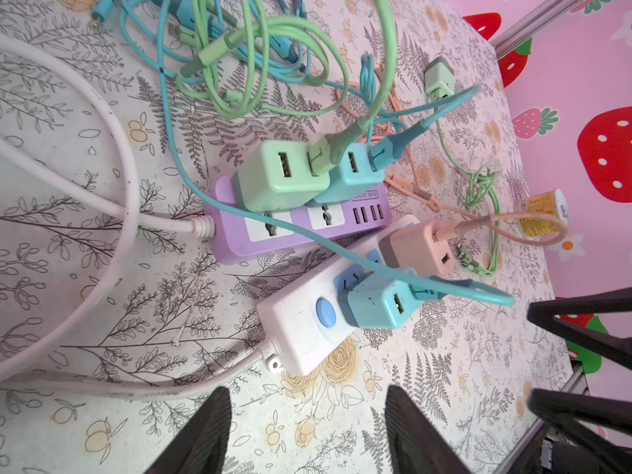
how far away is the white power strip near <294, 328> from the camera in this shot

0.171 m

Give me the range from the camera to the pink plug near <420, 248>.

0.206 m

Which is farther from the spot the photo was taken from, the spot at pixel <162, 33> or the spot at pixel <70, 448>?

the spot at pixel <162, 33>

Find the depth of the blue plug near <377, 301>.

0.166 m

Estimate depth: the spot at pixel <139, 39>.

0.182 m

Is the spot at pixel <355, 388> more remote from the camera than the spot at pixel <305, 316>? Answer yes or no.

yes

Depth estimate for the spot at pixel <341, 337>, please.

0.193 m

